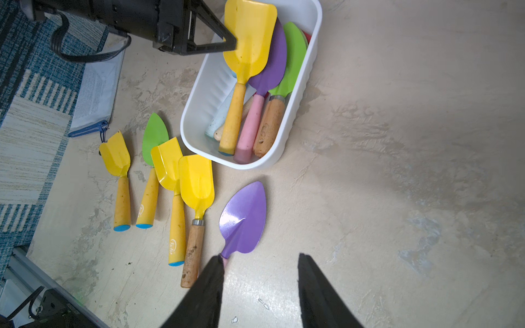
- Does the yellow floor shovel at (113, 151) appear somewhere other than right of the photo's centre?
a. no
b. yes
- b
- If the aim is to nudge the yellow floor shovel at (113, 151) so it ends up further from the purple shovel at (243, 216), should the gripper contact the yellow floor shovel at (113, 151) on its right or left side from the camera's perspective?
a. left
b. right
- b
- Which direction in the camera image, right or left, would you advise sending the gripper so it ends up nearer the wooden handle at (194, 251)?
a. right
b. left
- b
